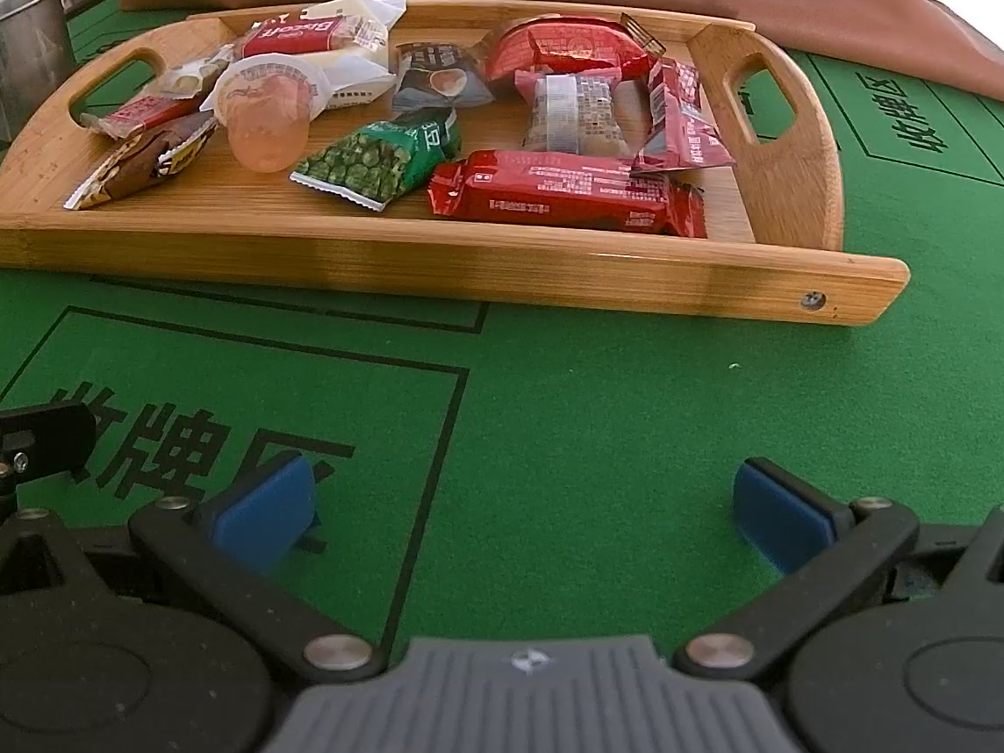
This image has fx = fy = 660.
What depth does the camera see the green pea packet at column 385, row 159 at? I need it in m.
0.217
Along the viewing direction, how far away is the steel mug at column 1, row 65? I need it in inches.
9.9
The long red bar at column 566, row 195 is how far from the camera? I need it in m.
0.211
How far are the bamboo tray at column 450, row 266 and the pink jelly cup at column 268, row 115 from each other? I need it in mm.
109
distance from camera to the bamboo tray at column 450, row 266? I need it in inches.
7.6
